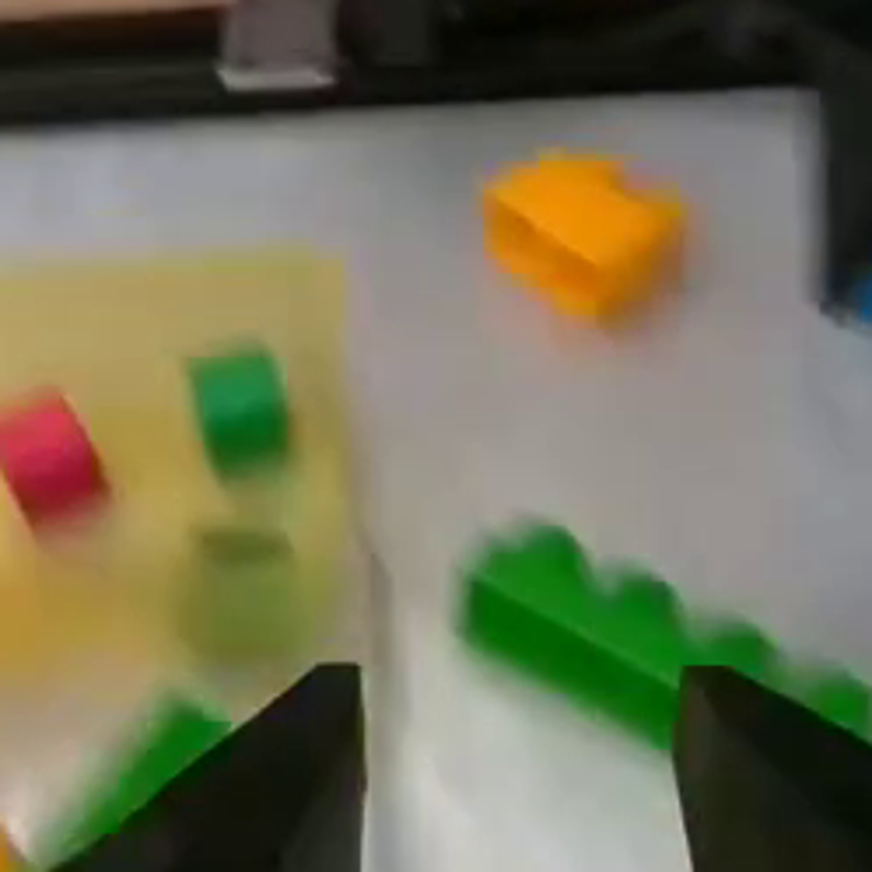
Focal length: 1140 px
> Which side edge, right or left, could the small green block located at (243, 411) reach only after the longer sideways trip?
right
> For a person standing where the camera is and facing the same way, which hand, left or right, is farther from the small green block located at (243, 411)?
right
